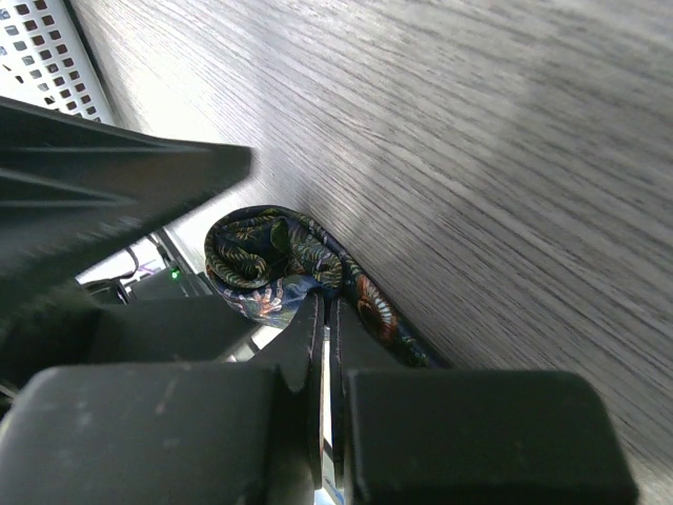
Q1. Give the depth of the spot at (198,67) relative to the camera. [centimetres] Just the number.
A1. 17.0

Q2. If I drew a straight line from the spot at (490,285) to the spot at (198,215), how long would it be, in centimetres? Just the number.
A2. 26.5

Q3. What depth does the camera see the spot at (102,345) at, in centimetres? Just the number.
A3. 17.4

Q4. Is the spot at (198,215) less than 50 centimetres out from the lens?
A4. yes

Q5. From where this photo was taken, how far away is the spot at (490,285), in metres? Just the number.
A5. 0.090

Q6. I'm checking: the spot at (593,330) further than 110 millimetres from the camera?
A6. no

